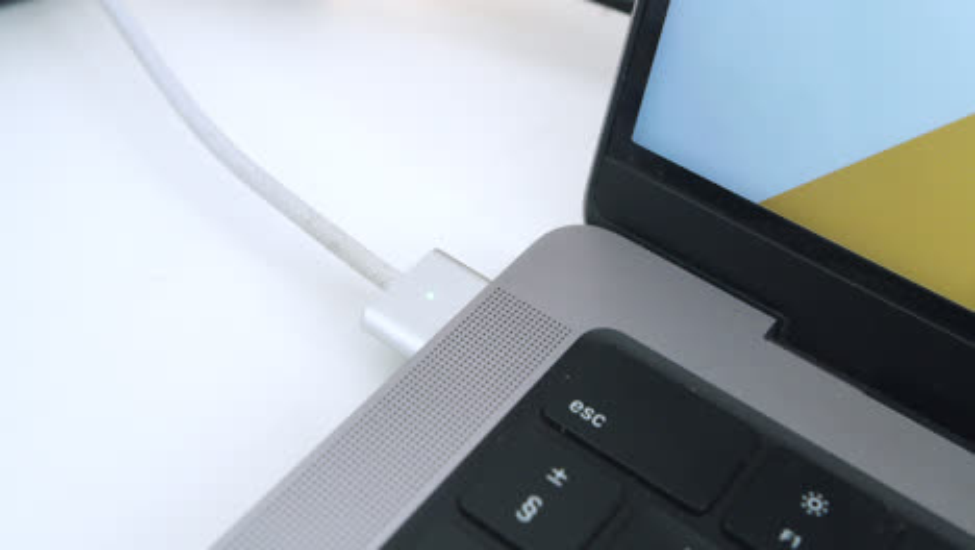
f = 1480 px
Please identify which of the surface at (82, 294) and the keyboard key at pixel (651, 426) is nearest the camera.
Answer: keyboard key at pixel (651, 426)
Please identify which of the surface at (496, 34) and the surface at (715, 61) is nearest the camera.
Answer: surface at (715, 61)
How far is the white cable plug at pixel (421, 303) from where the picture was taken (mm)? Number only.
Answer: 205
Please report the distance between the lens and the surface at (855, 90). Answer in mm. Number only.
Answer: 182
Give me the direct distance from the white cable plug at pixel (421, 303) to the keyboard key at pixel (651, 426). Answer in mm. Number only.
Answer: 40
